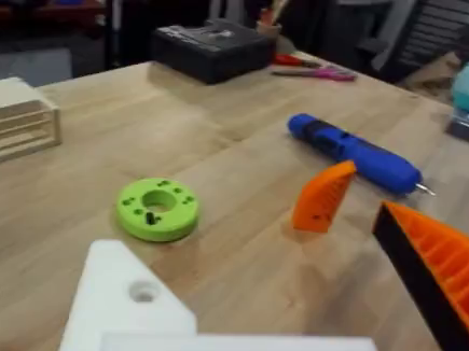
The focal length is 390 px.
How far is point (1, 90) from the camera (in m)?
0.505
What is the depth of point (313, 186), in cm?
41.6
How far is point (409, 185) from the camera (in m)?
0.502
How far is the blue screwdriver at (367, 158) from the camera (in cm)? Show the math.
Actual size ≈ 21.7 cm
Edges: (294, 116), (430, 194)
Apparent size = sqrt((430 - 294)^2 + (194 - 116)^2) = 157 px
Distance from the camera = focal length * actual size / apparent size = 390 * 21.7 / 157 = 53.9 cm
